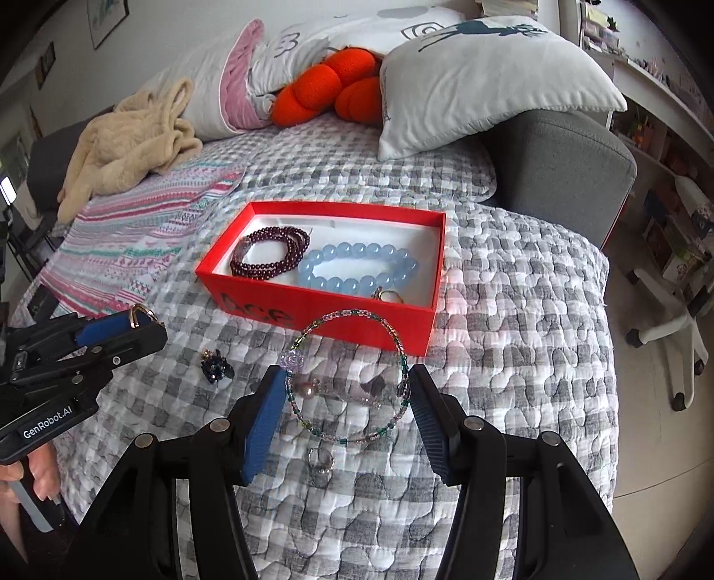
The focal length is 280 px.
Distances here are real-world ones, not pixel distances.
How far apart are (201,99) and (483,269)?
0.936 meters

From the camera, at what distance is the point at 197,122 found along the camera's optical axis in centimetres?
64.5

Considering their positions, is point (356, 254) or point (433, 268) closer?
point (433, 268)

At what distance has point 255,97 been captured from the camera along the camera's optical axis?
64.0 centimetres

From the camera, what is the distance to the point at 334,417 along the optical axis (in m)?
0.168

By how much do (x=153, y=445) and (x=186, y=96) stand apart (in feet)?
3.365

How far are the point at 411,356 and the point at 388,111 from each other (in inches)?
14.33

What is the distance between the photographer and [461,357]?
18.2 cm

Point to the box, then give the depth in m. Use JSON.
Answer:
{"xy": [321, 303], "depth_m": 0.169}

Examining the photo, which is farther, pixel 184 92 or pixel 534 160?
pixel 184 92

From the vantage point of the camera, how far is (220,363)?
18.7cm

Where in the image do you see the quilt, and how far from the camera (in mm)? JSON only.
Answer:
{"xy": [512, 347], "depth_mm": 179}

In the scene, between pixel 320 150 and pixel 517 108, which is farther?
pixel 320 150

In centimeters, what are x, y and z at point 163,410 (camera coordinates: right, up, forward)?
(-15.4, -9.0, 17.5)

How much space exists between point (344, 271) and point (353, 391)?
0.280 feet

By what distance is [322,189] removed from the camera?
34.3cm

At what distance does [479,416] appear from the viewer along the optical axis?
155 millimetres

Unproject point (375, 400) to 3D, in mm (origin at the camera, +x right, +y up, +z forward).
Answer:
(17, -66, 172)

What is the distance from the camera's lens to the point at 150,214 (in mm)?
518
